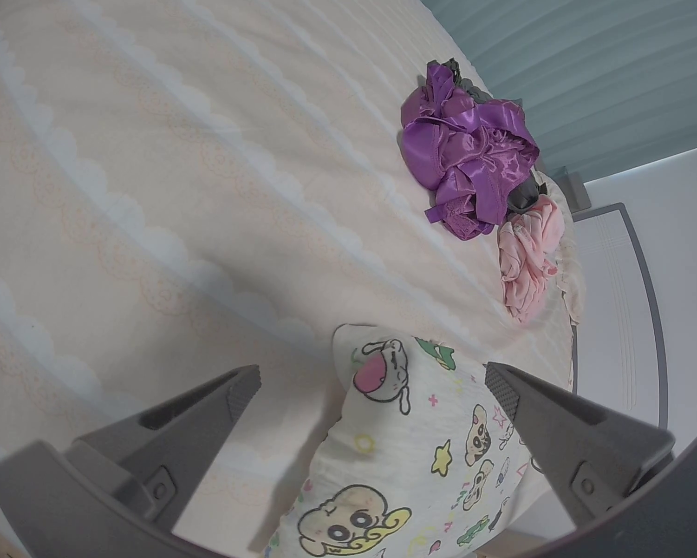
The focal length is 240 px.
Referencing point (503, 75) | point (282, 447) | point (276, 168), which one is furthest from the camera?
point (503, 75)

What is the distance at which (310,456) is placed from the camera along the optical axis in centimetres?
13.1

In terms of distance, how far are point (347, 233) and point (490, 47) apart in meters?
1.436

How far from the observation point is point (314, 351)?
146 millimetres

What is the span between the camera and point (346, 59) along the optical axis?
0.666ft

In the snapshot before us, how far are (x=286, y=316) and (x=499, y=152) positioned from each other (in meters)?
0.370

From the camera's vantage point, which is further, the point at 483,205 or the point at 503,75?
the point at 503,75

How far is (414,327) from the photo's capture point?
202 millimetres

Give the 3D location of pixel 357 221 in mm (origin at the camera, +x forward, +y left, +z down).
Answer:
(182, -7, -44)

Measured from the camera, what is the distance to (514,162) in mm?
300

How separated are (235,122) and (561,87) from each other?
1.613 metres

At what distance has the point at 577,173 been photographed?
113.8 centimetres

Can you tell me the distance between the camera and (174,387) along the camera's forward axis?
0.324 feet

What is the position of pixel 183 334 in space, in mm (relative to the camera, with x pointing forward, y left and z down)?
(106, 81, 29)

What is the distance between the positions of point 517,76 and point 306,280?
1.536m

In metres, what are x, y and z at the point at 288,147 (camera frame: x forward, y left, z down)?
(0.152, 0.044, -0.091)

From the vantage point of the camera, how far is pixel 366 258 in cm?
18.2

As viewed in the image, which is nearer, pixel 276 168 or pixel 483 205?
pixel 276 168

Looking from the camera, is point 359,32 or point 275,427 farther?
point 359,32

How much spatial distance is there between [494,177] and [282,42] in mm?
268

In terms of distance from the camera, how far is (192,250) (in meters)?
0.113

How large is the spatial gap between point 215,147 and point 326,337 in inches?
5.31

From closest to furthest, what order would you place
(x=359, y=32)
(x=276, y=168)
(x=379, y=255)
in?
(x=276, y=168), (x=379, y=255), (x=359, y=32)
